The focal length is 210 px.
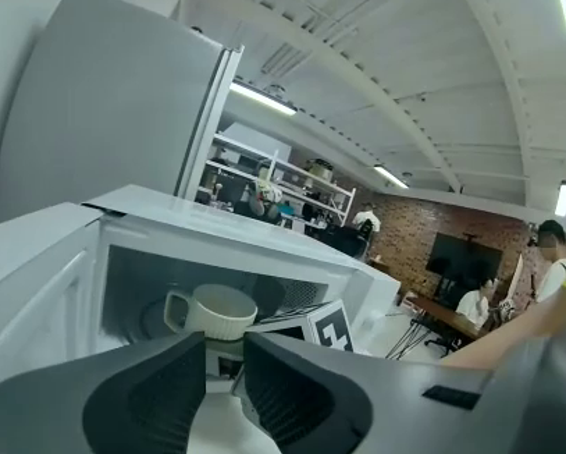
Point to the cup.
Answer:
[214,311]

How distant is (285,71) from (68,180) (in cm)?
314.2

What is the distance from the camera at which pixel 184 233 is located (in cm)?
17.6

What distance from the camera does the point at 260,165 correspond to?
3873mm

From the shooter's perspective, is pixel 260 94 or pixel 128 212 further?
pixel 260 94

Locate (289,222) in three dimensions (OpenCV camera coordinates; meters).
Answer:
(0.128, -0.087, 3.850)

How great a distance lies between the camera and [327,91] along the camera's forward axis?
290.1 cm

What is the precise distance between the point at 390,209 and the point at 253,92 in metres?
4.478

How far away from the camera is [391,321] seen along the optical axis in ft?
11.250

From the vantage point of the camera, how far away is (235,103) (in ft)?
11.526

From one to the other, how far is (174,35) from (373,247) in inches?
235.86

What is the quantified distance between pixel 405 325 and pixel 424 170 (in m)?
3.121

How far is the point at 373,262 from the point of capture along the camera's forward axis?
5.272m

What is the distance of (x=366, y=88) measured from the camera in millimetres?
2336

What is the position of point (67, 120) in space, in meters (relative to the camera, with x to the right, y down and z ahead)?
(-0.503, -0.269, 0.310)

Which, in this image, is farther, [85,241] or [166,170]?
[166,170]

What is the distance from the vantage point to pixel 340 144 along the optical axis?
4.384 m

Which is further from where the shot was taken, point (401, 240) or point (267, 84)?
point (401, 240)
